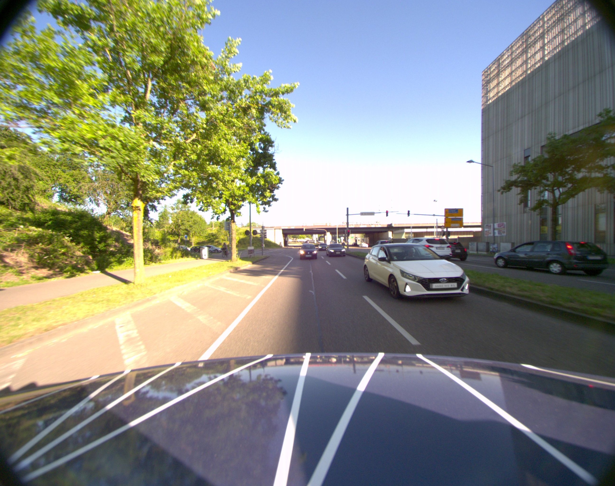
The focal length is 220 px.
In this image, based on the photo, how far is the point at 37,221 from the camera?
12233mm

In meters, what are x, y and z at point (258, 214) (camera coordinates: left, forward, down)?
(3.42, 14.71, -2.09)

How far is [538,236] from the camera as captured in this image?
2521cm

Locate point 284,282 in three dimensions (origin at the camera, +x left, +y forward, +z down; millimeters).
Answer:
(1041, 9304, 1605)

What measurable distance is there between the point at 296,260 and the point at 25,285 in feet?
49.9

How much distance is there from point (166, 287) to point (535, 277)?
592 inches

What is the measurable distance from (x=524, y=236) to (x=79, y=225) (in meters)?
42.6

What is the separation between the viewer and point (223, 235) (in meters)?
70.4

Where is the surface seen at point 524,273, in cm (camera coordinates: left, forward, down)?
(-1063, 1066, 136)

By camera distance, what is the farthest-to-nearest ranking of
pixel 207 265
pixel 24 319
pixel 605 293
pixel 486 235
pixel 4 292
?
pixel 486 235, pixel 207 265, pixel 4 292, pixel 605 293, pixel 24 319

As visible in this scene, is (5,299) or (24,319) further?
(5,299)

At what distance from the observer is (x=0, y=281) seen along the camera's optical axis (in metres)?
8.27

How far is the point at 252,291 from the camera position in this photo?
25.8ft

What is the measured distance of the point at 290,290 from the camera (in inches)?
306

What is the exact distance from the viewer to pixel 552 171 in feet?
53.8

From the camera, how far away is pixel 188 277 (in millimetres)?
10763

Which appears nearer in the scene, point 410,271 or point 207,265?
point 410,271

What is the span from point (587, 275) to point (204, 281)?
1635 centimetres

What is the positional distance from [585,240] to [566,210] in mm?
3527

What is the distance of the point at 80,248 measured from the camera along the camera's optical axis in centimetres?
1257

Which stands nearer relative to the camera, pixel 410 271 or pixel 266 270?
pixel 410 271

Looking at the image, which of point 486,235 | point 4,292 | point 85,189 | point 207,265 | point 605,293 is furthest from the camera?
point 486,235

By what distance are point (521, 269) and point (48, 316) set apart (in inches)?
685
